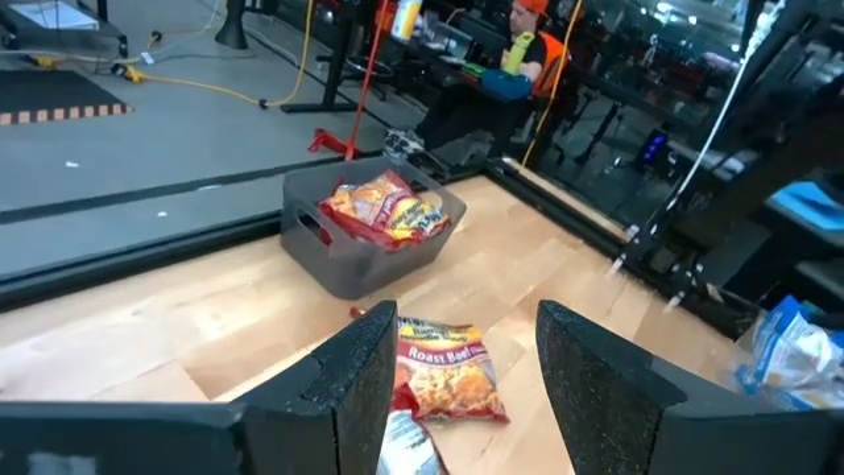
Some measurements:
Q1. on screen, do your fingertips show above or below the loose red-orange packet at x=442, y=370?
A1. above

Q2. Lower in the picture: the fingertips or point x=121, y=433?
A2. point x=121, y=433

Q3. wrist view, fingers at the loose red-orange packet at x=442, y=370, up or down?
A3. down

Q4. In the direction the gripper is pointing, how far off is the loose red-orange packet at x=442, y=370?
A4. 21.4 centimetres

